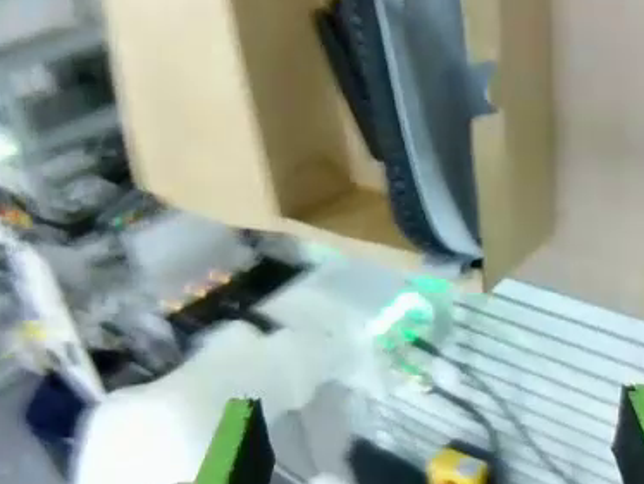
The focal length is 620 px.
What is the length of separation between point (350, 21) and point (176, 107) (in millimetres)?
232

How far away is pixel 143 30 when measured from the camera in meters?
0.493

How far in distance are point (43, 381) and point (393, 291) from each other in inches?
110.73

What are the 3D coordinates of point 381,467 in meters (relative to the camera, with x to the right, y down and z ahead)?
(0.088, 0.357, 0.946)

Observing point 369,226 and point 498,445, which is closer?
point 369,226

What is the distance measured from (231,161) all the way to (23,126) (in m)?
1.733

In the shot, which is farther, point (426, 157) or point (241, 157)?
point (241, 157)

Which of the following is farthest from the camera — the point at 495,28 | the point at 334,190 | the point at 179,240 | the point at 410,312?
the point at 179,240

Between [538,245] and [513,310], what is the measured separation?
0.273m

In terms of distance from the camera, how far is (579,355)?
59.5 centimetres

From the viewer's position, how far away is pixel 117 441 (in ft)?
1.792

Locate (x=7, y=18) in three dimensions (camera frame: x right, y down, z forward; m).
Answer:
(-1.665, -1.147, 2.850)

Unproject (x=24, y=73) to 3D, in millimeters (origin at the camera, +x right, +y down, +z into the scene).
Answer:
(-1017, -563, 1914)

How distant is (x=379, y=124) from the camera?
325mm

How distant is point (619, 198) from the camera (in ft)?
1.140

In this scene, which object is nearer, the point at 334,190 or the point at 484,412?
the point at 334,190

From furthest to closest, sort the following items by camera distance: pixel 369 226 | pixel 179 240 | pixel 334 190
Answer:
pixel 179 240
pixel 334 190
pixel 369 226

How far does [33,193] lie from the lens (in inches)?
77.79

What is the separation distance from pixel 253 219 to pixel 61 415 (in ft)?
9.399

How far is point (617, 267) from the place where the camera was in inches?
14.53

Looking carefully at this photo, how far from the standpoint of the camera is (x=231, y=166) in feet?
1.560

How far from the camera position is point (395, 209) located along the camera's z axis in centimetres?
34.8

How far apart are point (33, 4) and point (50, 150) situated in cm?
123.5
